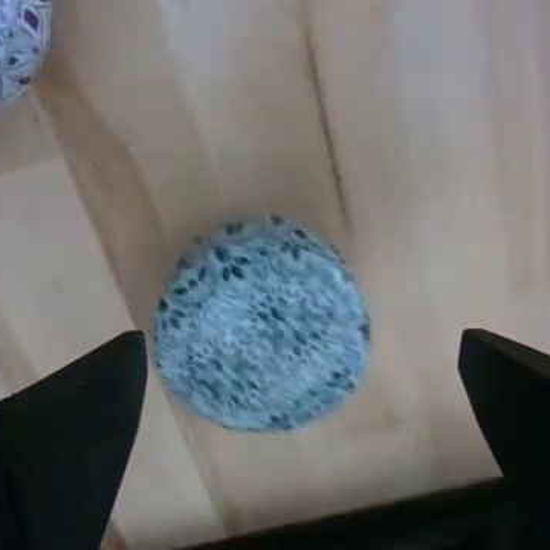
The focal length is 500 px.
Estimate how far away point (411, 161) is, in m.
0.160
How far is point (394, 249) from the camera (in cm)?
17.2
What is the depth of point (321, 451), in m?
0.205
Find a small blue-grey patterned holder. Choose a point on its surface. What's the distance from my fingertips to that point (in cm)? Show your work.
Where the fingertips would meet: at (318, 358), depth ≈ 10.9 cm
Small blue-grey patterned holder: at (265, 321), depth ≈ 13.8 cm
Forward = object depth - fingertip depth = 13.8 - 10.9 = 2.9 cm
Right of the fingertips ≈ -1.2 cm
Down from the fingertips ≈ -0.5 cm
Straight-line distance = sqrt(forward^2 + right^2 + down^2) = sqrt(2.9^2 + (-1.2)^2 + (-0.5)^2) = 3.2 cm
